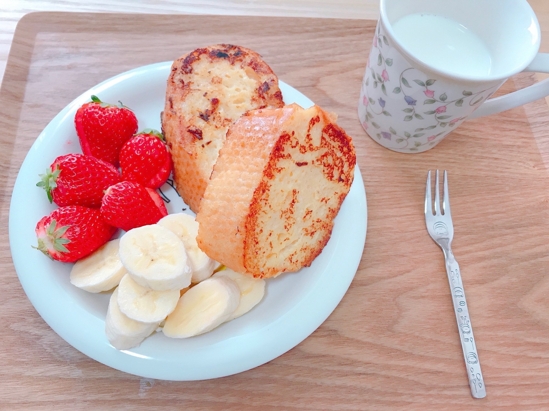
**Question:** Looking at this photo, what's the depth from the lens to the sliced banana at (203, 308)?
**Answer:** 10.1 inches

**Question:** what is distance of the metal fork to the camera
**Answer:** 11.6 inches

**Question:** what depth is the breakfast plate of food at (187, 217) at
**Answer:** 10.9 inches

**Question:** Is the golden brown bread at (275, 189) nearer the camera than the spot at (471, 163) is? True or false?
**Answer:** True

